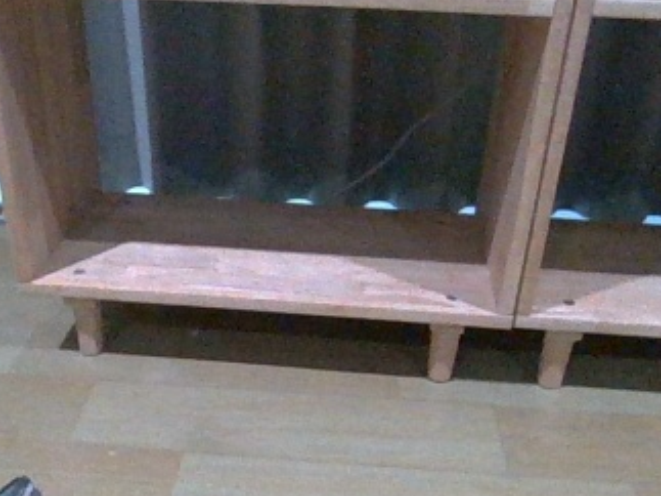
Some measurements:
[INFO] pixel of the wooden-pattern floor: (318, 435)
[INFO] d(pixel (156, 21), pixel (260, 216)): 12.0 inches
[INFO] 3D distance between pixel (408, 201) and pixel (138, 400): 20.7 inches
